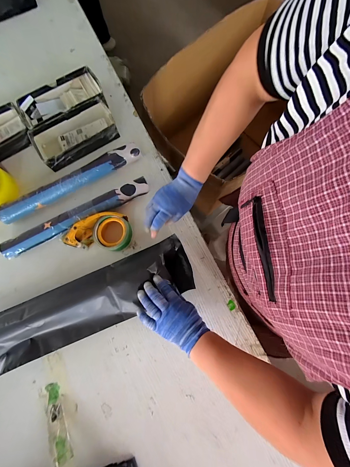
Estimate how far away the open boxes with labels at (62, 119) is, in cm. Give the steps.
Endpoints: (28, 138), (105, 99)
Real size: about 23.9 cm
Apparent size = sqrt((105 - 28)^2 + (138 - 99)^2) = 86 px
Focal length: about 210 px
Distance = focal length * real size / apparent size = 210 * 23.9 / 86 = 58.4 cm
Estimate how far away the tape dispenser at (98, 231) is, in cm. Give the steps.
Endpoints: (62, 235), (131, 242)
Real size: about 16.8 cm
Apparent size = sqrt((131 - 62)^2 + (242 - 235)^2) = 69 px
Distance = focal length * real size / apparent size = 210 * 16.8 / 69 = 51.1 cm
